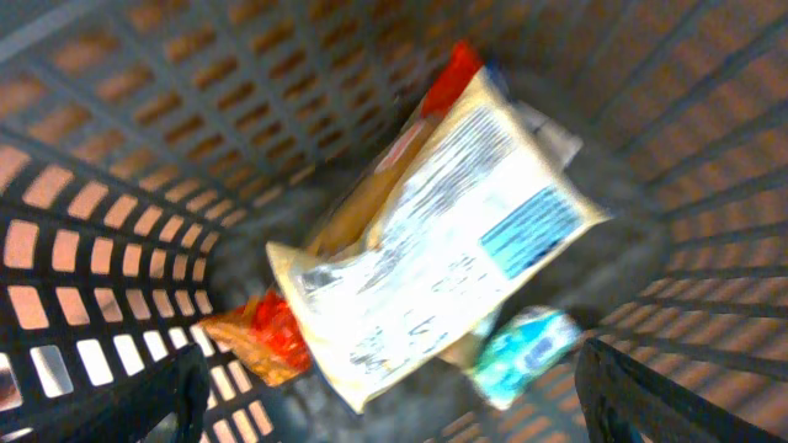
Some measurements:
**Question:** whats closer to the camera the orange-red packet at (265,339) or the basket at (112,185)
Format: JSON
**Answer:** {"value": "basket"}

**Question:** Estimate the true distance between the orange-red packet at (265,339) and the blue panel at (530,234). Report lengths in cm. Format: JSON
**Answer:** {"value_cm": 19.2}

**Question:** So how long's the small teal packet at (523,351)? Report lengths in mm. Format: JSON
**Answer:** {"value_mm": 80}

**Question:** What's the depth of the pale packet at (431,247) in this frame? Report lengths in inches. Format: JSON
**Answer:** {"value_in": 9.8}

